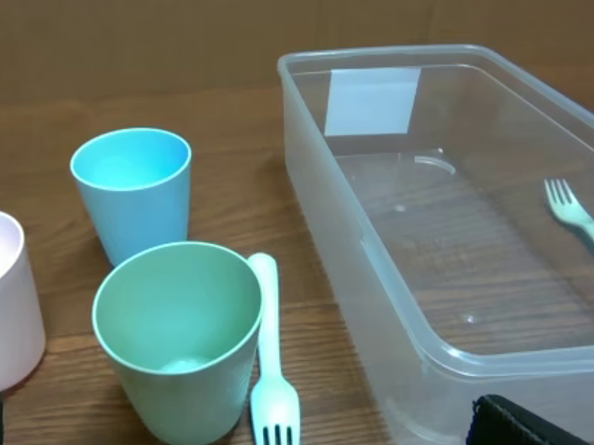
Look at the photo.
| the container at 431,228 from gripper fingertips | 33 centimeters |
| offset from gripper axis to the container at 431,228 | 15 centimeters to the right, then 8 centimeters down |
